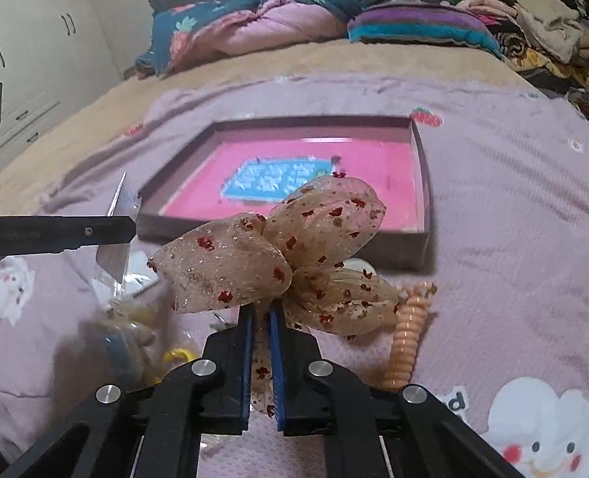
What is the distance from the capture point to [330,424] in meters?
0.064

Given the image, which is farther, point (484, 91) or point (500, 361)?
point (484, 91)

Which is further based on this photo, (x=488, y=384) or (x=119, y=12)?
(x=119, y=12)

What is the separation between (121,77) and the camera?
2293mm

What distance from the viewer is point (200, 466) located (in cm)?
14.5

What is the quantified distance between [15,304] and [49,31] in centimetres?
266.0

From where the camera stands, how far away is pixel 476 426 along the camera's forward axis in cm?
13.7

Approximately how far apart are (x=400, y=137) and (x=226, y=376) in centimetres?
38.7

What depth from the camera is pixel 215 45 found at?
44.31 inches

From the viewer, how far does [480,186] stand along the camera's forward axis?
0.290 metres

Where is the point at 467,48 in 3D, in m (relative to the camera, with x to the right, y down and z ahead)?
(0.687, -0.709, 0.859)

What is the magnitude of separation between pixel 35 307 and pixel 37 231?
25.4 centimetres

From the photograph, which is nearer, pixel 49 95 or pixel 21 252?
pixel 21 252

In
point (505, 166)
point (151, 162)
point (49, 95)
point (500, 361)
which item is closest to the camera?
point (500, 361)

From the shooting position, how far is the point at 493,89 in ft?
1.674

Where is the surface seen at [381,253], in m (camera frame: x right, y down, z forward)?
(0.069, 0.012, 0.236)

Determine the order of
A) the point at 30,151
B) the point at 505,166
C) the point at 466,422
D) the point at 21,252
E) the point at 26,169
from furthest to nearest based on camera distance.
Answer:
the point at 30,151 > the point at 26,169 > the point at 505,166 > the point at 466,422 > the point at 21,252

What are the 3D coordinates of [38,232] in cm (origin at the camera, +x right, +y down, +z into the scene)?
(-12.3, -0.3, 11.0)

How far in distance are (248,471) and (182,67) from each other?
1.518 metres

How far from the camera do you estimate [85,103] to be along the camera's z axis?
1991 millimetres

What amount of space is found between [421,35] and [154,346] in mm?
1245

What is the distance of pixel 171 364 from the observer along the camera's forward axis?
0.200m

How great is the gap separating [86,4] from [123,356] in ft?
10.460
